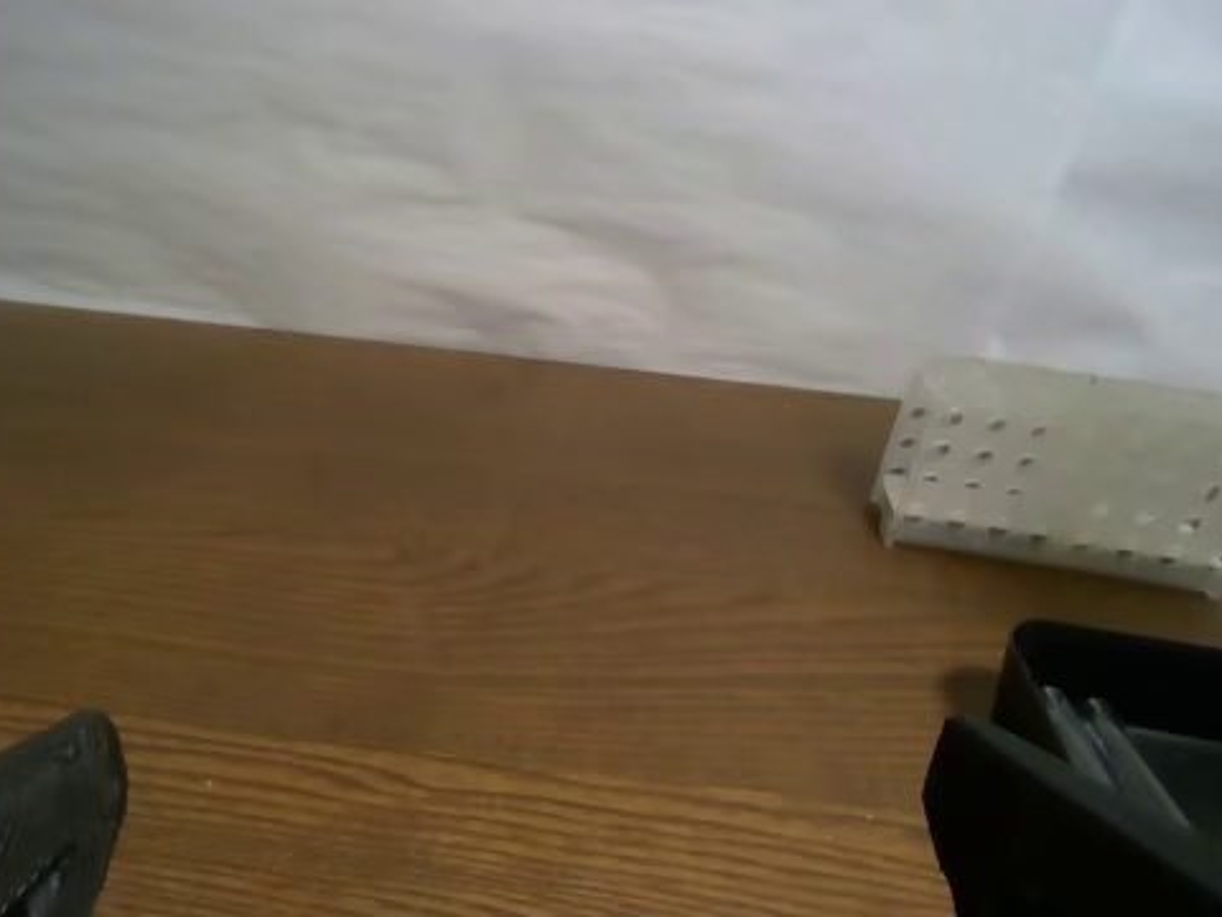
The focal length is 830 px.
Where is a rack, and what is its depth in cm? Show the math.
Position in the image: (1083, 480)
Endpoints: (1082, 568), (1113, 377)
Size in pixels = √((1113 - 1082)² + (568 - 377)²) = 193 px
True size ≈ 10.6 cm
Depth = focal length × true size / size in pixels = 830 × 10.6 / 193 = 45.6 cm
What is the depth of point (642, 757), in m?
0.318
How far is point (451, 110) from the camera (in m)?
0.561
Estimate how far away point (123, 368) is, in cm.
57.8
